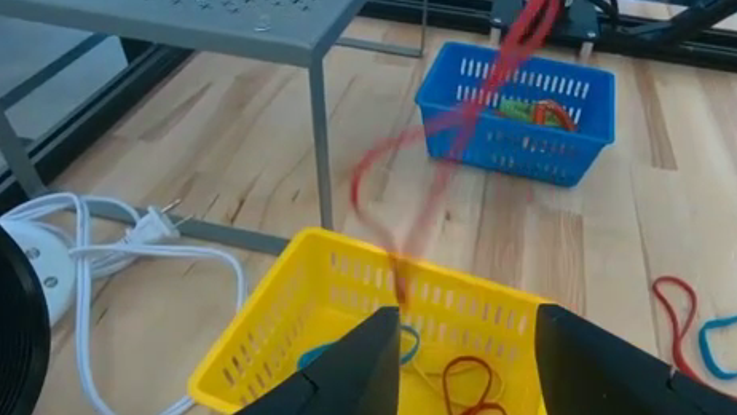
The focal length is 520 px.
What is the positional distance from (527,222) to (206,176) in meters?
0.25

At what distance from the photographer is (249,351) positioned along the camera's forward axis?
0.26m

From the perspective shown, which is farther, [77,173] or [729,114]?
[729,114]

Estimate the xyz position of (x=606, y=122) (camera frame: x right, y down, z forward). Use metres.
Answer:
(0.188, -0.068, 0.392)

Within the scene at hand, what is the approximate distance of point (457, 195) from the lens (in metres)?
0.41

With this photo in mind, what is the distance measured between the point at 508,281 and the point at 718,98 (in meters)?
0.37

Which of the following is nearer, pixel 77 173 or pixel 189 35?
pixel 189 35

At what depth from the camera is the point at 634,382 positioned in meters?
0.07

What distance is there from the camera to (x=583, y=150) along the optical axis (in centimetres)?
37.7

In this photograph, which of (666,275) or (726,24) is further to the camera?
(726,24)

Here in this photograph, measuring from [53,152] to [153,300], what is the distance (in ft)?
0.56

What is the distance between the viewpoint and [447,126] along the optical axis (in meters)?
0.41

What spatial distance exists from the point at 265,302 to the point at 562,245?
0.22 metres

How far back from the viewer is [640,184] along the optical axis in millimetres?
416

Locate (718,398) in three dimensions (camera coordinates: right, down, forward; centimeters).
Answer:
(4.5, 2.4, 6.0)

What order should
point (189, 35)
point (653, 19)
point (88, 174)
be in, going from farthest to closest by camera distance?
1. point (653, 19)
2. point (88, 174)
3. point (189, 35)

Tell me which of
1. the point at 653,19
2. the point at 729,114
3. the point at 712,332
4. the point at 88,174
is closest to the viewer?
the point at 712,332

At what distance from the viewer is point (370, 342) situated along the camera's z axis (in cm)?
8.4

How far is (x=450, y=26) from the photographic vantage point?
630 mm

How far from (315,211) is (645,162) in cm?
29.4

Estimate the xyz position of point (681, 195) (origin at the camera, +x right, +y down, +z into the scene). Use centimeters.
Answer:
(26.2, -1.1, 40.5)

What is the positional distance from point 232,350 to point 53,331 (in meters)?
0.14

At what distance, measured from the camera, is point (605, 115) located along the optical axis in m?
0.40
